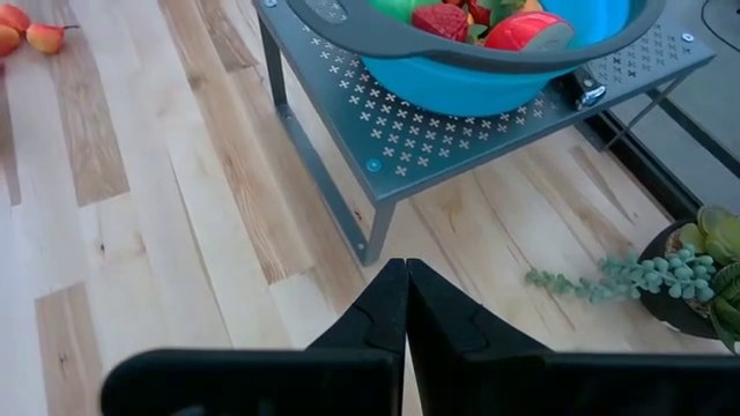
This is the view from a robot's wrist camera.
Q1. Camera-to-small potted plant at (705, 266) range? Give it in m. Reply in plain English.
A1. From the look of it, the small potted plant at (705, 266) is 0.287 m from the camera.

Q2. Camera-to-blue bowl at (486, 69) range? Give it in m. Reply in plain English.
A2. From the look of it, the blue bowl at (486, 69) is 0.181 m from the camera.

Q3. Camera-to-pixel (548, 213) range? Give it in m. Reply in plain English.
A3. From the look of it, pixel (548, 213) is 0.387 m from the camera.

Q4. Camera-to-pixel (209, 200) range? Give it in m. Reply in plain English.
A4. From the look of it, pixel (209, 200) is 0.364 m from the camera.

Q5. Camera-to-pixel (323, 341) range? Give it in m. Reply in plain English.
A5. From the look of it, pixel (323, 341) is 0.061 m from the camera.

Q6. Camera-to-pixel (100, 289) range? Give it in m. Reply in plain English.
A6. From the look of it, pixel (100, 289) is 0.317 m from the camera.

